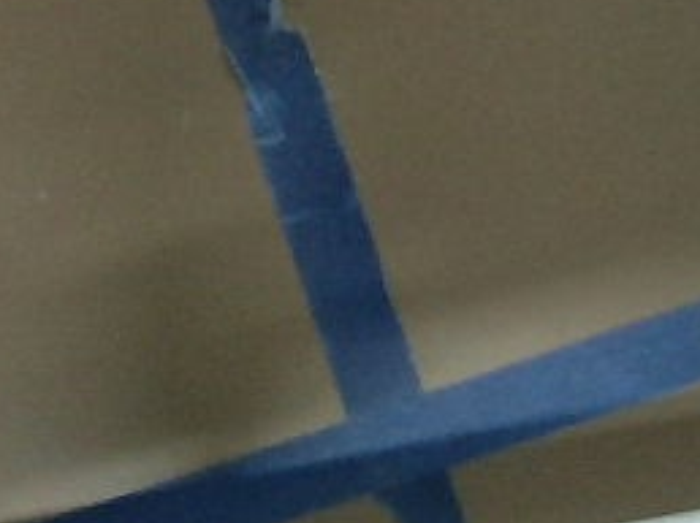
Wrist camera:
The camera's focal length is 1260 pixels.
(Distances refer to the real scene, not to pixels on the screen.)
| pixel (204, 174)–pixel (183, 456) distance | 3.5 centimetres |
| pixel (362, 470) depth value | 15.9 centimetres |
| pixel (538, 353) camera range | 15.6 centimetres |
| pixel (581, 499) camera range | 15.8 centimetres |
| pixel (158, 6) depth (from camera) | 15.3 centimetres |
